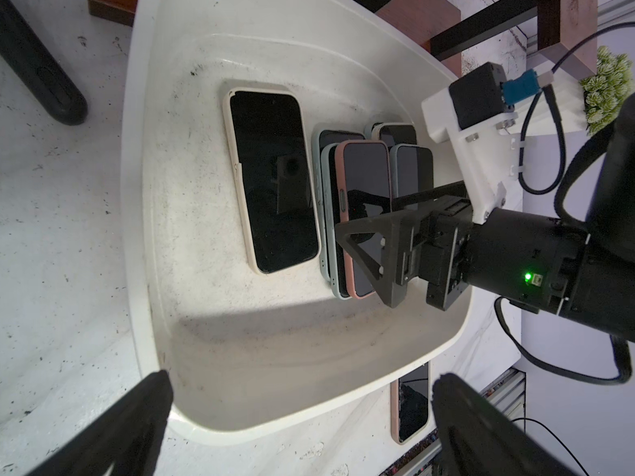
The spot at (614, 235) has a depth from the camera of 13.9 centimetres.
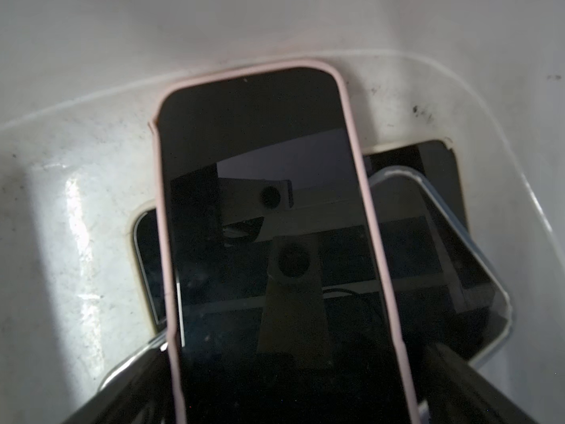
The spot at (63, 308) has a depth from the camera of 12.5 centimetres.
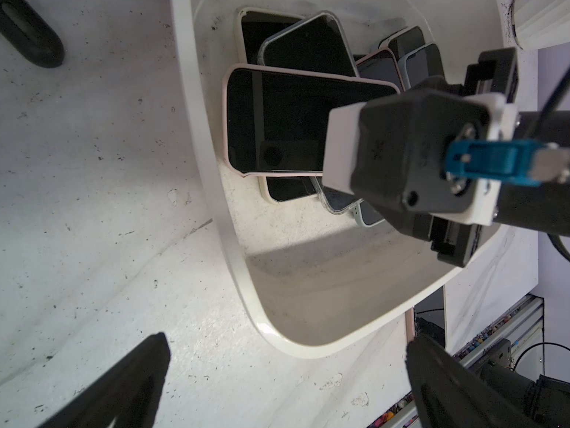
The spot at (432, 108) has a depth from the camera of 7.9 centimetres.
